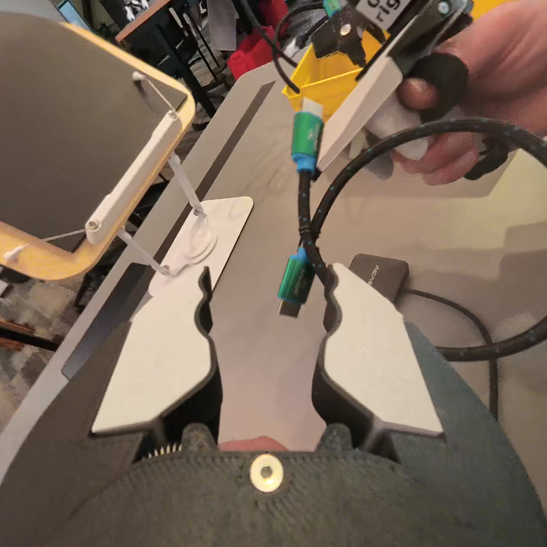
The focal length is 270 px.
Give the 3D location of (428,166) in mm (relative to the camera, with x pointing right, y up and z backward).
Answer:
(118, 80, -211)

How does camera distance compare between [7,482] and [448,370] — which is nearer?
[7,482]

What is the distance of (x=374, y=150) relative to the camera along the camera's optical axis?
0.148m

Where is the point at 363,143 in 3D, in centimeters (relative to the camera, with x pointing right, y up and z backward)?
(6.3, 9.0, -19.3)

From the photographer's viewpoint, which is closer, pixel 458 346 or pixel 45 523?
pixel 45 523

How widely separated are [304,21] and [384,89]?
368.8cm

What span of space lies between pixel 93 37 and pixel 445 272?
0.560 m

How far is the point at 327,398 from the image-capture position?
0.069 meters

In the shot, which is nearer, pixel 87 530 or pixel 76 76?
pixel 87 530

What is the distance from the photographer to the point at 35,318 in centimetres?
233.6

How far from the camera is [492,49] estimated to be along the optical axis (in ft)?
0.535

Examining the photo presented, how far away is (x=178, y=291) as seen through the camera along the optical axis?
4.06 inches

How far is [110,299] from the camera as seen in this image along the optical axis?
0.552 metres

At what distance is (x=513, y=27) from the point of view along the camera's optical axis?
16.0cm

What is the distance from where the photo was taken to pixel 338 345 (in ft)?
0.262

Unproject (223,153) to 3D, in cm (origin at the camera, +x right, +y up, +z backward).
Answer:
(-11.9, 28.0, -64.8)

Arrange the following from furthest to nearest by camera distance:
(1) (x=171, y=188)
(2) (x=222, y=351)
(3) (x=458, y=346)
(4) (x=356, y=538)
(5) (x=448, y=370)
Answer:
(1) (x=171, y=188) → (2) (x=222, y=351) → (3) (x=458, y=346) → (5) (x=448, y=370) → (4) (x=356, y=538)

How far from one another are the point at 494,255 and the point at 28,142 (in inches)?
20.96

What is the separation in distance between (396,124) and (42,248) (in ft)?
1.196

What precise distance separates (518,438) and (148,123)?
512 mm

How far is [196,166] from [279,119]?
0.760 feet

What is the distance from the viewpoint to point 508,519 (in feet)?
0.147

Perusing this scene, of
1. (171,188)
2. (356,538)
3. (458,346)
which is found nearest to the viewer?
(356,538)
